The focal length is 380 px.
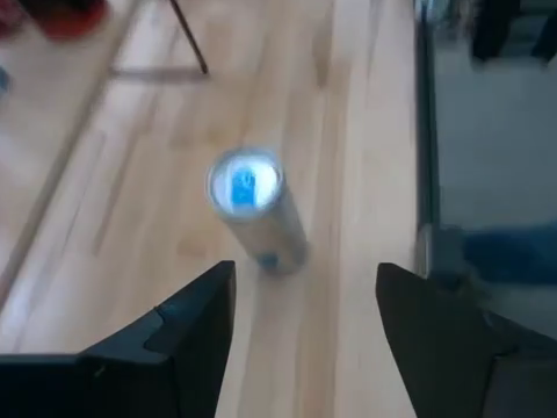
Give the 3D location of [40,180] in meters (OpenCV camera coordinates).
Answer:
(-0.165, -0.020, 0.255)

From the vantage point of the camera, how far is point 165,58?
19.84 inches

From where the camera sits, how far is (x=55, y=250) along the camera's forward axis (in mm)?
408

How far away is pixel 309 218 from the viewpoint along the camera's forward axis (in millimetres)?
364

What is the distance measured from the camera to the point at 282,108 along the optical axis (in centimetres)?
42.8

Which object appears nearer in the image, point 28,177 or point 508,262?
point 28,177

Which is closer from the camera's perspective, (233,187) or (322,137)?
(233,187)

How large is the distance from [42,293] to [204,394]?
15.51 inches

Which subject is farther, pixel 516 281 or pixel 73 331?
pixel 73 331

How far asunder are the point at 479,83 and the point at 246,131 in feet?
0.821

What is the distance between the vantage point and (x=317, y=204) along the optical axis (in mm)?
368

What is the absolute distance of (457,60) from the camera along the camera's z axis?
0.407 metres

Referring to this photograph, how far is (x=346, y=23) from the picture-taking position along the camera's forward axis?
0.465 meters

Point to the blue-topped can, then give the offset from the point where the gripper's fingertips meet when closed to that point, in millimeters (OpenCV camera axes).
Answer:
(251,209), offset (-25, -20, 118)

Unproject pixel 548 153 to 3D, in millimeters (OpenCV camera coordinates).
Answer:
(248, -51, 346)

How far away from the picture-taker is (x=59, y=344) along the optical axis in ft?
1.179

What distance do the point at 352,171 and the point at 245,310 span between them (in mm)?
170

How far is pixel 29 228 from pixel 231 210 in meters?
0.136
